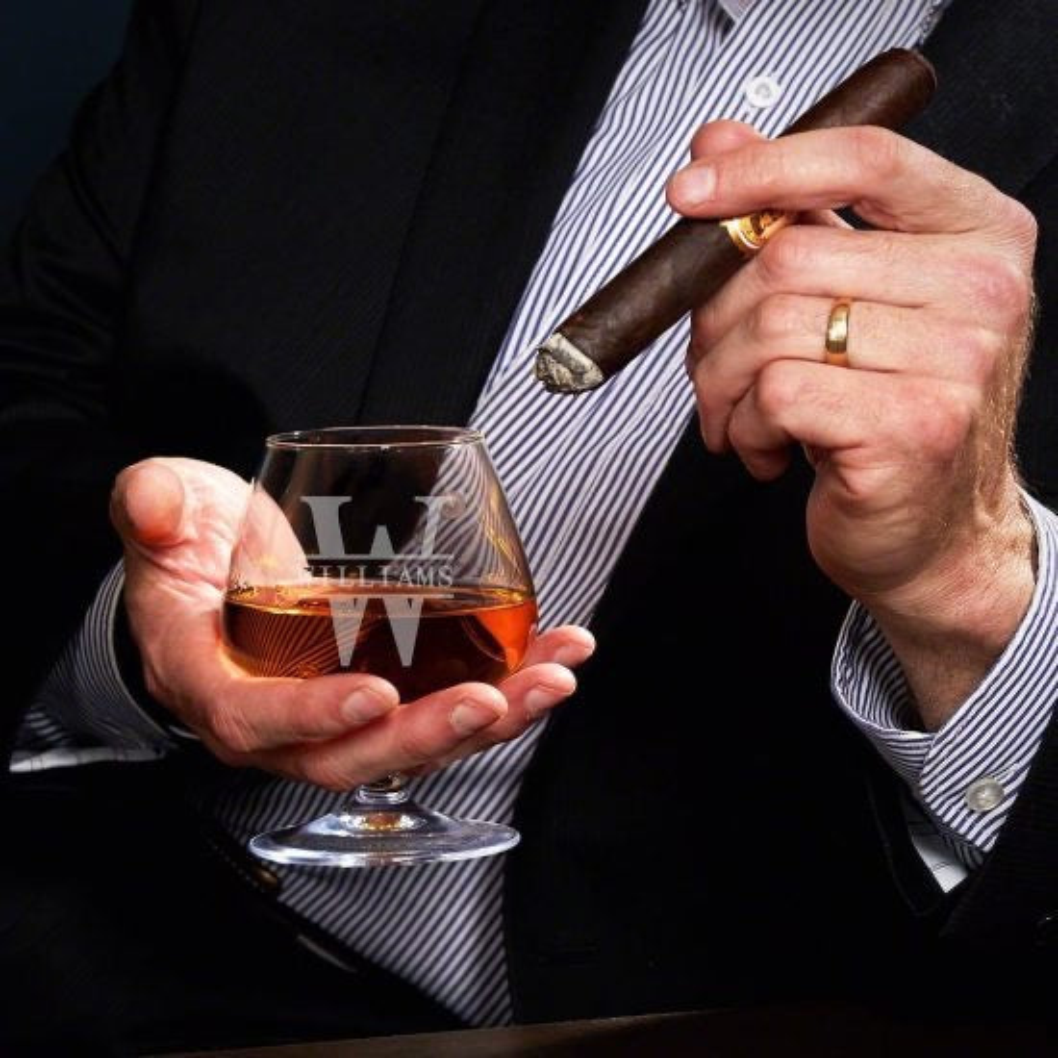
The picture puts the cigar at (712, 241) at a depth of 782 mm.
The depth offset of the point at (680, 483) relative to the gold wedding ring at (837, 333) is 192 mm.
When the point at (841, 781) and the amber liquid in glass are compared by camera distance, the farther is the point at (841, 781).
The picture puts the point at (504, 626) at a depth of 797 mm.
